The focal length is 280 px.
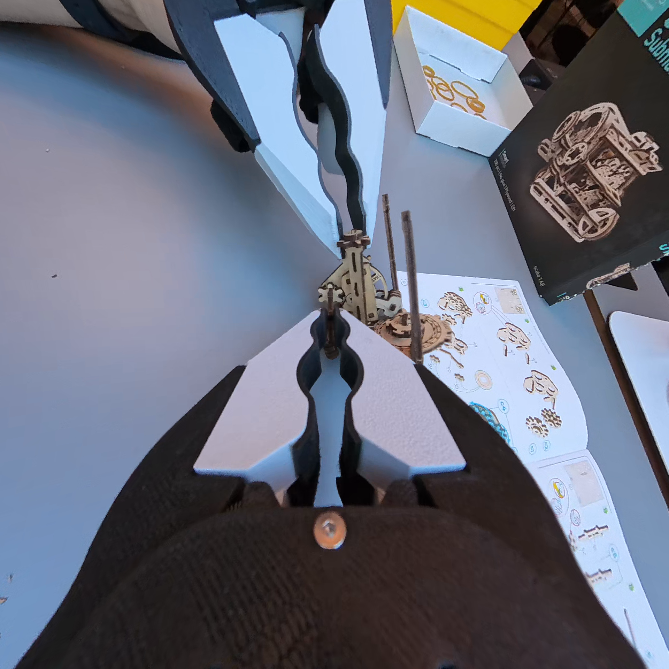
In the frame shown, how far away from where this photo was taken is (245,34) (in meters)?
0.109

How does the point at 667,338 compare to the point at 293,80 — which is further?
the point at 667,338

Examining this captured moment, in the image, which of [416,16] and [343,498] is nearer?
[343,498]

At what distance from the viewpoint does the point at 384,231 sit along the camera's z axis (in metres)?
0.238

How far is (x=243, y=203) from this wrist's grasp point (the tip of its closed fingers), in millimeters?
113

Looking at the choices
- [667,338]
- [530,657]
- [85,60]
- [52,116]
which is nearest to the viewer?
[530,657]

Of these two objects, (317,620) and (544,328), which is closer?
(317,620)

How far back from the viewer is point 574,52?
6.136ft

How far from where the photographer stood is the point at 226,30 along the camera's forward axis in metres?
0.107

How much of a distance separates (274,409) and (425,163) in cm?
31.6

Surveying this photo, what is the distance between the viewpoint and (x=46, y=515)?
114mm

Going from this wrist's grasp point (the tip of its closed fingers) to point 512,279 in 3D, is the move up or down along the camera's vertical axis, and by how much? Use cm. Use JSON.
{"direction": "up", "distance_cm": 4.0}

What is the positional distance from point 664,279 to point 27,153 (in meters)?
1.849

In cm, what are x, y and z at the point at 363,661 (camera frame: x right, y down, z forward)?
(0.4, 4.3, 3.7)

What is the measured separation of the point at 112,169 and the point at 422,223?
0.772ft

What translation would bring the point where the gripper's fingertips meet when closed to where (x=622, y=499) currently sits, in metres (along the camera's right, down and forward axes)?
(0.224, 0.140, 0.064)

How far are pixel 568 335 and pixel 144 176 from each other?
1.224 ft

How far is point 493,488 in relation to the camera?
0.198 feet

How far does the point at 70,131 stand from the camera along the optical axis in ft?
0.582

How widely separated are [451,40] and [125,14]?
1.332 feet

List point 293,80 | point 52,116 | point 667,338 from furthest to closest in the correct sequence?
1. point 667,338
2. point 52,116
3. point 293,80

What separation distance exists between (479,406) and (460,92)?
0.424 m

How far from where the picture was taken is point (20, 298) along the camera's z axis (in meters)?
0.137

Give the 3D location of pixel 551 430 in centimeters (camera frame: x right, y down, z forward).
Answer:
(16.2, 7.1, 21.0)

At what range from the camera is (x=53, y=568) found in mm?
109

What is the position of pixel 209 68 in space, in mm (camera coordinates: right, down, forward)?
(-48, -102, 108)

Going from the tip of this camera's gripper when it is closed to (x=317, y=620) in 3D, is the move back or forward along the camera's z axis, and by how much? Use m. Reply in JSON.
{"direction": "back", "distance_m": 0.113}
